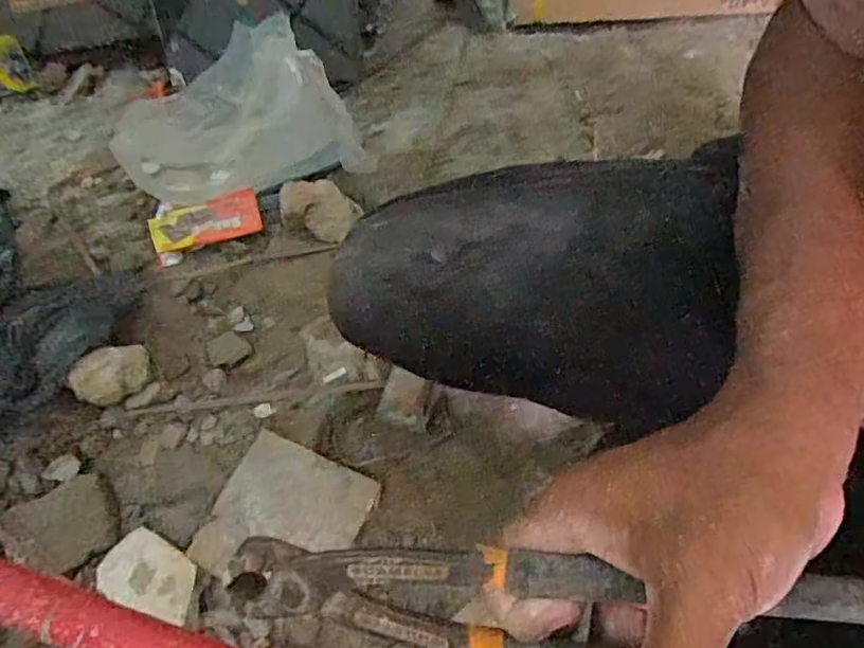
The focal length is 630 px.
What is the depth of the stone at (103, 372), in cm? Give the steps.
Opposite edges: (73, 394), (149, 355)
Real span ~ 8.9 cm
Span in pixels = sqrt((149 - 73)**2 + (394 - 355)**2) = 85 px
Distance = focal length * real span / span in pixels = 630 * 8.9 / 85 = 66.0 cm
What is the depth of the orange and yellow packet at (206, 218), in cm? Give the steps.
Opposite edges: (150, 237), (259, 209)
Real span ~ 13.9 cm
Span in pixels = sqrt((259 - 150)**2 + (237 - 209)**2) = 113 px
Distance = focal length * real span / span in pixels = 630 * 13.9 / 113 = 77.5 cm
